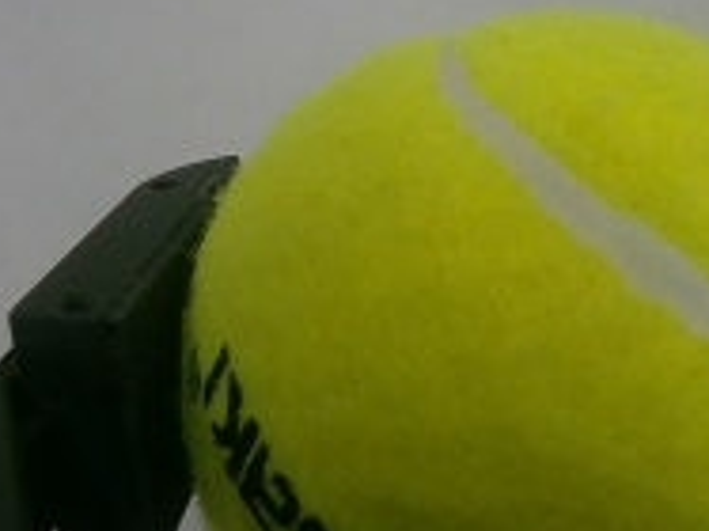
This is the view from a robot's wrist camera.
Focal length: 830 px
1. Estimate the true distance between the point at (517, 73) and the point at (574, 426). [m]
0.027 m.
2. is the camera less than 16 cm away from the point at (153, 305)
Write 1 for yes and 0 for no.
1
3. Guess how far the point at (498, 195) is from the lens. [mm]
59 mm.
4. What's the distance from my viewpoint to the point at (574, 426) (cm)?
5.4 cm.
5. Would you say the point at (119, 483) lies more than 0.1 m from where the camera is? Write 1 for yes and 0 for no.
0
